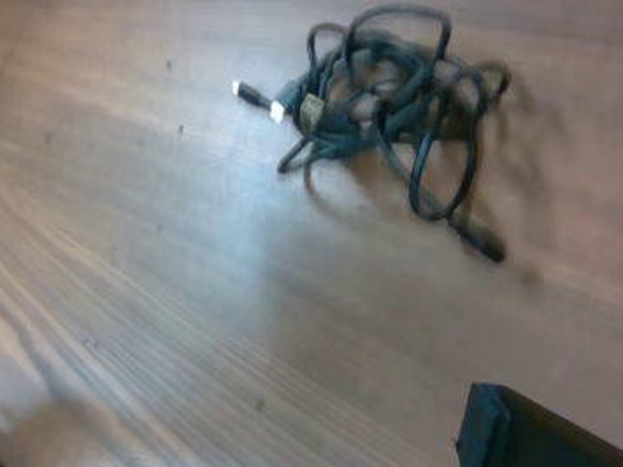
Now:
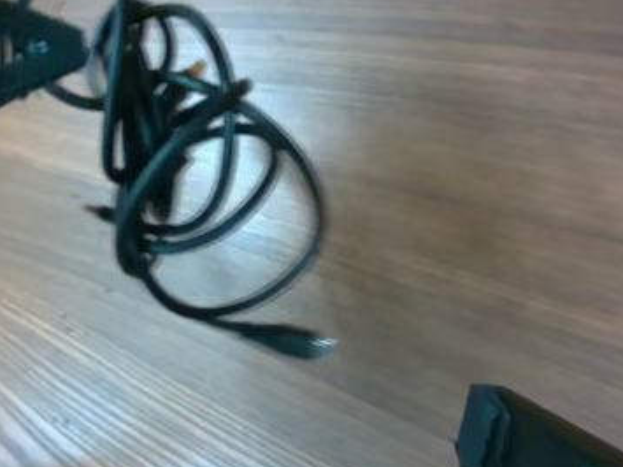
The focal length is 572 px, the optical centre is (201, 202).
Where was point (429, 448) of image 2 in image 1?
[441, 392]
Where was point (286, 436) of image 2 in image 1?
[306, 371]
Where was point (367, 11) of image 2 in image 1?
[441, 1]
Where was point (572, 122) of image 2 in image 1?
[620, 110]
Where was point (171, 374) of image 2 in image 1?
[205, 307]
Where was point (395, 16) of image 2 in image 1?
[467, 8]
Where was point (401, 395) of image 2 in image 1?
[422, 342]
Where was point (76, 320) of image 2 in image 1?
[123, 252]
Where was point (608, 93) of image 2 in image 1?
out of view
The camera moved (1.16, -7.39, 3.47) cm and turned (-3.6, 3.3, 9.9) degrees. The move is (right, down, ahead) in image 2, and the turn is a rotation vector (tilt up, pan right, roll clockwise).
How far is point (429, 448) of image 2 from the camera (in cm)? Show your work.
Same point in image 1: (441, 392)
Lens distortion: small
Without the rotation = (441, 392) rotated by (3.6, -3.3, -9.9) degrees = (424, 310)
Disparity in y = 310 - 448 = -138 px
Pixels from centre = 310 - 202 = 108 px
Depth = (focal length * move down - pixels from centre * move ahead) / disparity = (572 * (-7.39) - 108 * 3.47) / (-138) = (-4227.08 - 374.76) / (-138) = -4601.84 / (-138) = 33.3 cm
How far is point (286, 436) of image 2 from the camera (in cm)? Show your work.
Same point in image 1: (306, 371)
Lens distortion: small
Without the rotation = (306, 371) rotated by (3.6, -3.3, -9.9) degrees = (295, 314)
Disparity in y = 314 - 436 = -122 px
Pixels from centre = 314 - 202 = 112 px
Depth = (focal length * move down - pixels from centre * move ahead) / disparity = (572 * (-7.39) - 112 * 3.47) / (-122) = (-4227.08 - 388.64) / (-122) = -4615.72 / (-122) = 37.8 cm
